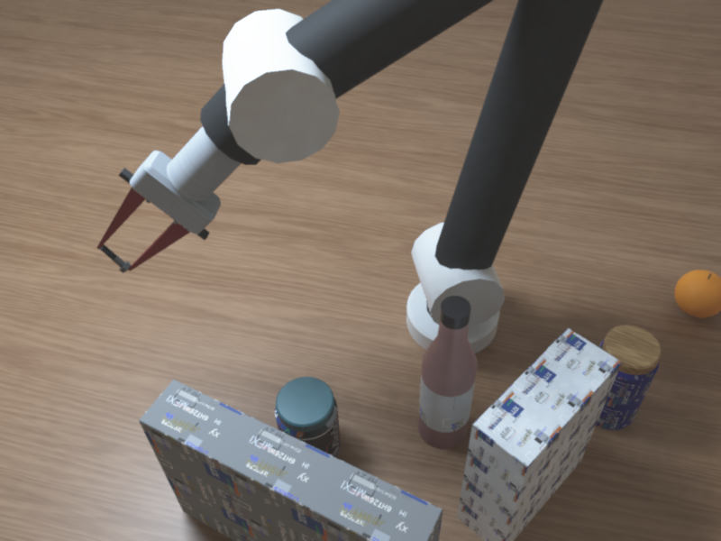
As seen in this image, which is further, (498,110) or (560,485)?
(560,485)

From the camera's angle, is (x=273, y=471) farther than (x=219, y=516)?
No

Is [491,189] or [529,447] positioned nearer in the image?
[529,447]

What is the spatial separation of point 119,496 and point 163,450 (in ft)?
0.61

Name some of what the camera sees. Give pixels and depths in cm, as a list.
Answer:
- box (533, 436): 63.7 cm
- bottle (448, 378): 74.8 cm
- jar (309, 413): 77.7 cm

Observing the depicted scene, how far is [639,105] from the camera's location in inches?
52.02

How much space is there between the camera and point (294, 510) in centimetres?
62.0

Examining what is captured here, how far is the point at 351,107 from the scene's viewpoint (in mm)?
1343

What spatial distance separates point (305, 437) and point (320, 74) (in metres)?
0.40

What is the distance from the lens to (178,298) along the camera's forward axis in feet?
3.38

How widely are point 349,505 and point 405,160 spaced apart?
0.75 m

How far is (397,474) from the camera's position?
832 millimetres

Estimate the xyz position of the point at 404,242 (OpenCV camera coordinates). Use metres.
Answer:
(0.068, -0.044, 1.094)

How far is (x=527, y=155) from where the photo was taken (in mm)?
741

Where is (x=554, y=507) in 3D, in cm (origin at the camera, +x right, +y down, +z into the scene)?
(21.9, 26.7, 80.0)

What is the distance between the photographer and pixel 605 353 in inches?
27.47

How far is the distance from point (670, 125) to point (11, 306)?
1138 millimetres

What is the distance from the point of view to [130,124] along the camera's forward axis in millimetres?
1325
